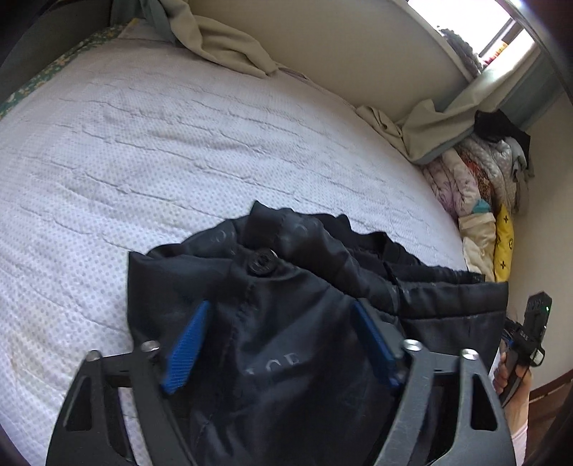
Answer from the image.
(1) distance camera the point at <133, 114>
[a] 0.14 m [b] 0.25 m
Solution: b
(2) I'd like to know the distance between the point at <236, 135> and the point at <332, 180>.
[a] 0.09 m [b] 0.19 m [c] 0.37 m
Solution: b
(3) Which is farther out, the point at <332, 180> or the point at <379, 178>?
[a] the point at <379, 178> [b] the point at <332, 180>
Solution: a
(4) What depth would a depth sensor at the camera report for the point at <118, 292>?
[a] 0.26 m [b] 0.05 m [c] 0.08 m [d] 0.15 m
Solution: d
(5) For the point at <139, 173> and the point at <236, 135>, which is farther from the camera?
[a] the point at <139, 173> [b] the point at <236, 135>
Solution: b
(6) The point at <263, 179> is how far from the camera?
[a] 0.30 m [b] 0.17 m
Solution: a
